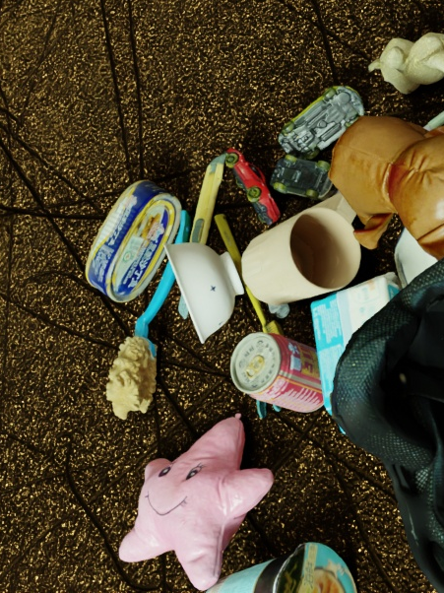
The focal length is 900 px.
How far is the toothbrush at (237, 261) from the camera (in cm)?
101.4
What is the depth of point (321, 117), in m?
0.987
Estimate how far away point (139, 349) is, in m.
1.031
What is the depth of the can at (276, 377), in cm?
89.4
